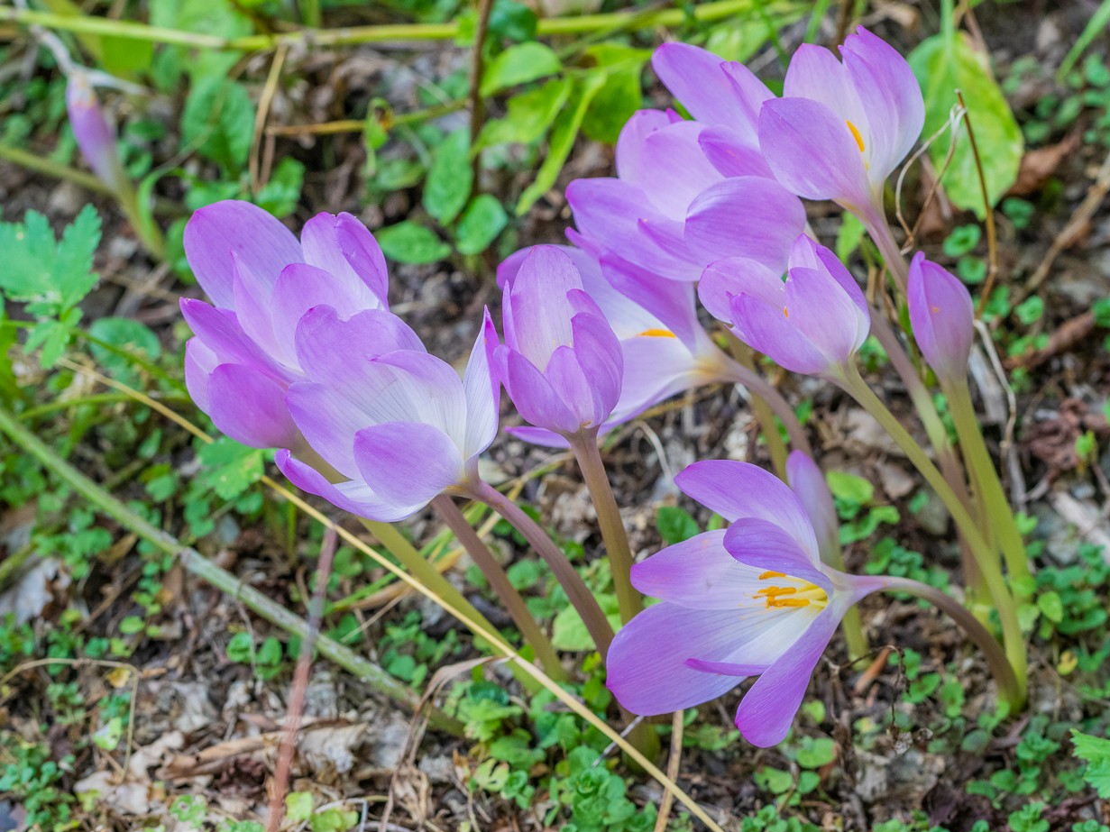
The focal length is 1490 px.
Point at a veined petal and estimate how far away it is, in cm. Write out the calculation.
Position in the image: (481, 391)
Edge pixels: (477, 453), (486, 309)
Apparent size = √((486 − 477)² + (453 − 309)²) = 144 px
Actual size ≈ 3.9 cm
Distance = focal length × actual size ÷ apparent size = 1490 × 3.9 ÷ 144 = 40.4 cm
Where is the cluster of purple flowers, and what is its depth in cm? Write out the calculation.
Position in the image: (606, 352)
Edge pixels: (196, 402), (966, 301)
Apparent size = √((966 − 196)² + (402 − 301)²) = 777 px
Actual size ≈ 21.5 cm
Distance = focal length × actual size ÷ apparent size = 1490 × 21.5 ÷ 777 = 41.2 cm
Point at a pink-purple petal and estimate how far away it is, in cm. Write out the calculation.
Position in the image: (785, 684)
Edge pixels: (748, 740), (837, 605)
Apparent size = √((837 − 748)² + (740 − 605)²) = 162 px
Actual size ≈ 4.3 cm
Distance = focal length × actual size ÷ apparent size = 1490 × 4.3 ÷ 162 = 39.5 cm
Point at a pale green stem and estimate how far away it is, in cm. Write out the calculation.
Position in the image: (952, 507)
Edge pixels: (854, 364), (1022, 695)
Apparent size = √((1022 − 854)² + (695 − 364)²) = 371 px
Actual size ≈ 11.3 cm
Distance = focal length × actual size ÷ apparent size = 1490 × 11.3 ÷ 371 = 45.4 cm
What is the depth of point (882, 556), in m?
0.557
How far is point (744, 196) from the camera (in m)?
0.411
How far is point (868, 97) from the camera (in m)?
0.420
